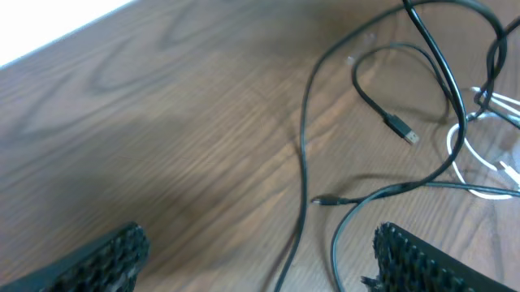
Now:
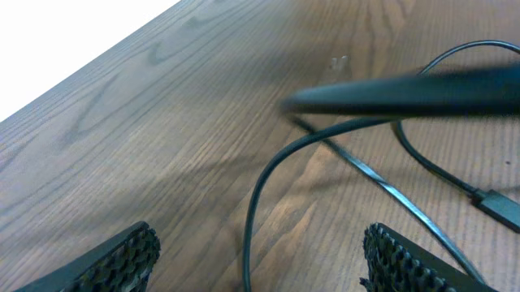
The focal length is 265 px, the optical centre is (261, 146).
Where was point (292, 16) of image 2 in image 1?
out of view
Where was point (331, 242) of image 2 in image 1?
[344, 147]
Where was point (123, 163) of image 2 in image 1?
[208, 72]
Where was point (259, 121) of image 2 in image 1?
[306, 66]
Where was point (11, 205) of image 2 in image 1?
[128, 83]
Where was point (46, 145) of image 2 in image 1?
[143, 45]
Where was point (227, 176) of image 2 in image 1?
[283, 97]
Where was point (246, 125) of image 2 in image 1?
[297, 67]
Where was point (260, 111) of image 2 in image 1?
[307, 60]
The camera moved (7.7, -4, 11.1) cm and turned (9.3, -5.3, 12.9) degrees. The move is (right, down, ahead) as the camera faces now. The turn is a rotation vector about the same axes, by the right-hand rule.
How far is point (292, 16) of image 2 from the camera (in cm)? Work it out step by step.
In image 1: out of view, so can't triangulate
Estimated depth ≈ 37.1 cm
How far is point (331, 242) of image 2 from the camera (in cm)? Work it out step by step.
In image 1: (344, 147)
Lens distortion: small
With the camera's turn undone = (344, 147) rotated by (-9.3, 5.3, -12.9) degrees = (375, 169)
Disparity in y = 169 − 242 = -73 px
Pixels from centre = 169 − 146 = 23 px
Depth = (focal length × move down − pixels from centre × move ahead) ÷ disparity = (265 × (-4) − 23 × 11.1) ÷ (-73) = (-1060 − 255.3) ÷ (-73) = -1315.3 ÷ (-73) = 18.0 cm
